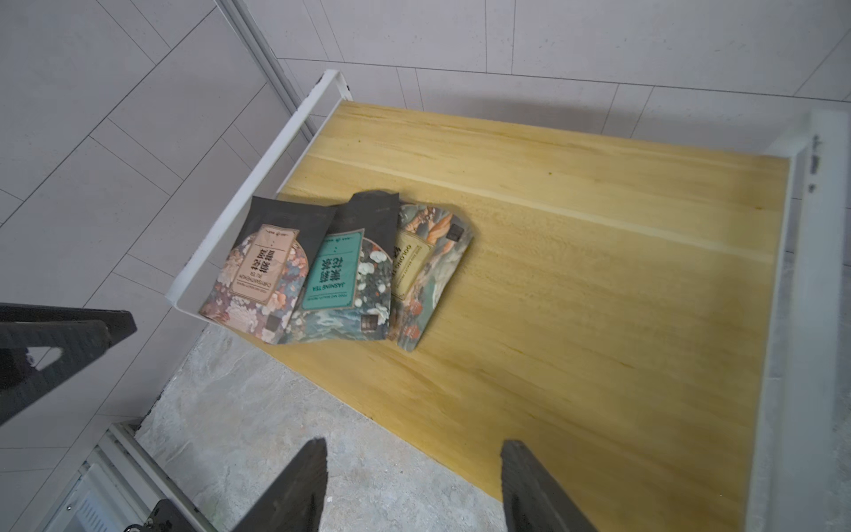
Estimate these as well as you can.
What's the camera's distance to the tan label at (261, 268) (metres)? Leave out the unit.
0.196
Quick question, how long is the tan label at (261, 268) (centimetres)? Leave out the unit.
4.9
